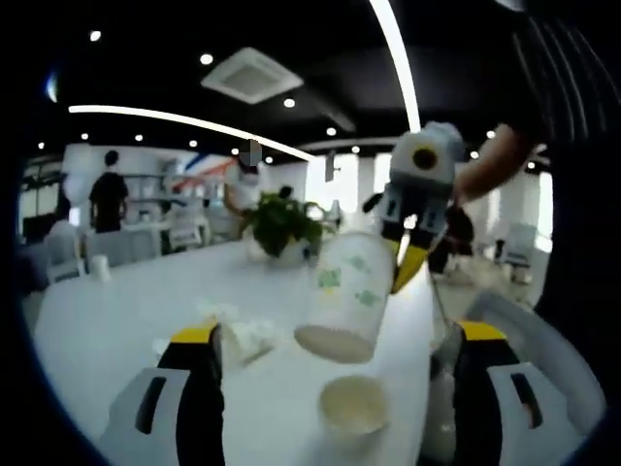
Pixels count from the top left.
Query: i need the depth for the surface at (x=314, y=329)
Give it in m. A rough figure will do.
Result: It's 0.1 m away.
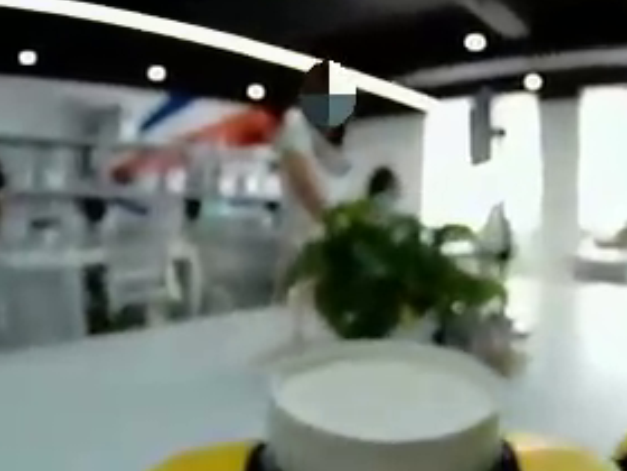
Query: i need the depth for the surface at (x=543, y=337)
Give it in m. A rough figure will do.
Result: It's 1.0 m away.
